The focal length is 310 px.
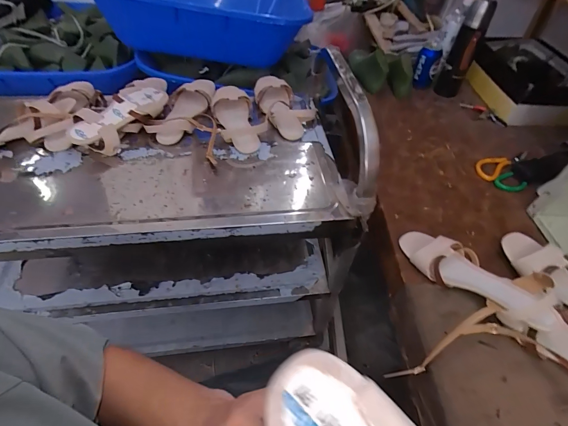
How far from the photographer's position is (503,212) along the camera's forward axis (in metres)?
0.624

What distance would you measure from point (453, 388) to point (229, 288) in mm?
492

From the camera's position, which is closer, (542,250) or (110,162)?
(542,250)

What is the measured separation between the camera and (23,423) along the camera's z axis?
0.213m

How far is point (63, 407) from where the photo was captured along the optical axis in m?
0.250

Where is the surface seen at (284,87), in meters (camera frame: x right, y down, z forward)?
(0.001, -0.312, 0.770)

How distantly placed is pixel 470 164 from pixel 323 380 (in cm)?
69.6

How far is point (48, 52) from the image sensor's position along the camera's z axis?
3.202 feet

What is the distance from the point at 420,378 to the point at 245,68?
90.0 centimetres

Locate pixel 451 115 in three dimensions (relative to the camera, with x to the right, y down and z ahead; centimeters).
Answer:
(48.1, -27.9, 88.8)

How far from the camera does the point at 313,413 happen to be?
0.196 meters

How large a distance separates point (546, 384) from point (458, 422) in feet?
0.460

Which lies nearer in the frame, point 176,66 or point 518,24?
point 176,66

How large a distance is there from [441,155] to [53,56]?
1.179 m

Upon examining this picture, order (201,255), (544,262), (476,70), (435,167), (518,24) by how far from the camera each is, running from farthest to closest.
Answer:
1. (518,24)
2. (476,70)
3. (201,255)
4. (435,167)
5. (544,262)

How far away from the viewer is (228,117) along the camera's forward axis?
74.6cm

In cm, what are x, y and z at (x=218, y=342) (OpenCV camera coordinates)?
(-19.8, 38.7, 92.7)

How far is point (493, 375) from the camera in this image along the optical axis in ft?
1.363

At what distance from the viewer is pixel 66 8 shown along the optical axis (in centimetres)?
118.0

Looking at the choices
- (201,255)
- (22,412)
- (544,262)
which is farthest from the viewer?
(201,255)

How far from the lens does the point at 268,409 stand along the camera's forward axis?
0.655 feet

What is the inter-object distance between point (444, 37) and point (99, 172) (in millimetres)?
1028

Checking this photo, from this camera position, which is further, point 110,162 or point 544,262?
point 110,162
